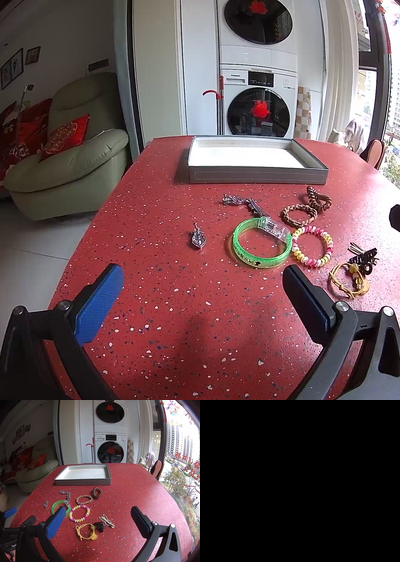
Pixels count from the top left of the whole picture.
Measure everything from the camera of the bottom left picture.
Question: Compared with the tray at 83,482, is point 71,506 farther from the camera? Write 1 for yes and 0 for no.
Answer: 0

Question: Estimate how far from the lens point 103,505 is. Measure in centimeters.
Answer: approximately 26.4 centimeters

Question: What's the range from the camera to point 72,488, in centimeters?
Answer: approximately 35.6 centimeters

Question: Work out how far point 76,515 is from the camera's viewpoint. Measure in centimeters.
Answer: approximately 23.0 centimeters

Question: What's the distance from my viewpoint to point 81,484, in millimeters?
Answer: approximately 368 millimeters

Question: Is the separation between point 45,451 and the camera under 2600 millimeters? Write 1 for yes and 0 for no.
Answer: 1

